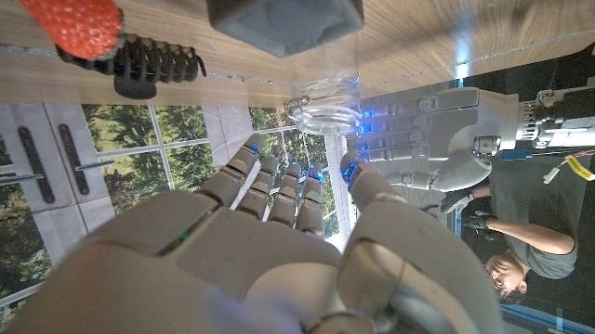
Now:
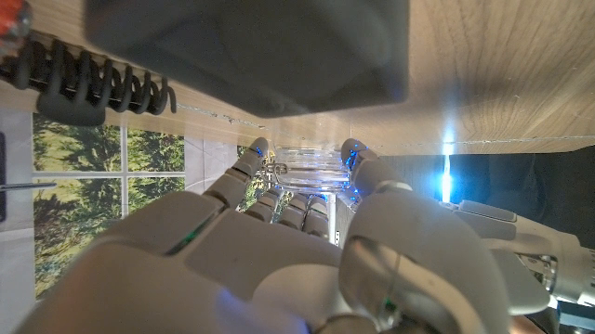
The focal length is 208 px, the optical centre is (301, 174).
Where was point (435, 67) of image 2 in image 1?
out of view
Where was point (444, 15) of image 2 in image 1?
out of view
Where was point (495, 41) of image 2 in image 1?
out of view
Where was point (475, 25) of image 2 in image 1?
out of view
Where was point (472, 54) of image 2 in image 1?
out of view
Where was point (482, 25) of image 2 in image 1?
out of view
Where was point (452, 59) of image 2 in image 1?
out of view
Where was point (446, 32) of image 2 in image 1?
out of view
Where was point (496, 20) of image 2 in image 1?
out of view
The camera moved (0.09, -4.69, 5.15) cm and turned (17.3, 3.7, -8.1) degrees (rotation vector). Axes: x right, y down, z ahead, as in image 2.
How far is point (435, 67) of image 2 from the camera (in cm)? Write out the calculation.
Same point in image 1: out of view, so can't triangulate
Estimated depth ≈ 13.3 cm
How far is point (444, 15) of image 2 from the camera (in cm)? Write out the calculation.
Same point in image 1: out of view, so can't triangulate
Estimated depth ≈ 9.2 cm
